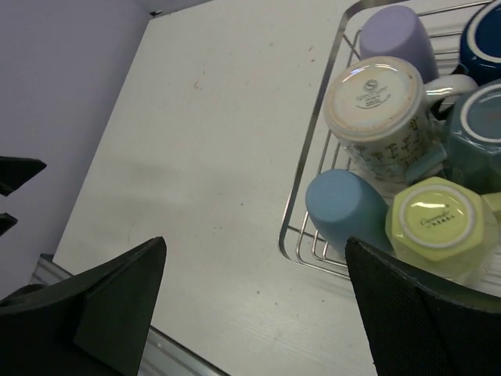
Query: If the wrist camera rolled 180 degrees about its lens axis, on which side of the pale yellow-green mug seen at column 442, row 227 would the light blue cup seen at column 345, row 207 appear, left or right? Format: JSON
Result: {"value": "right"}
Query: Suppose the pale yellow-green mug seen at column 442, row 227 moved straight down the image without any sideways drift. Would it end up in the left half of the frame? Format: JSON
Result: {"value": "no"}
